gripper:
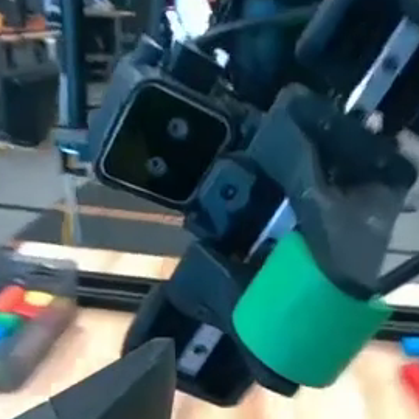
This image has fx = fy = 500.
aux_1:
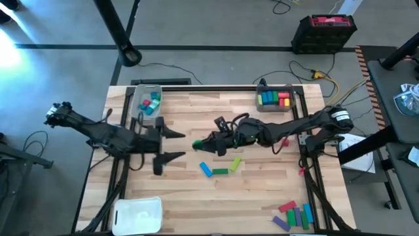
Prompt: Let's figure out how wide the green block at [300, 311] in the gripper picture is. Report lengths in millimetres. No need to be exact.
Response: 36mm

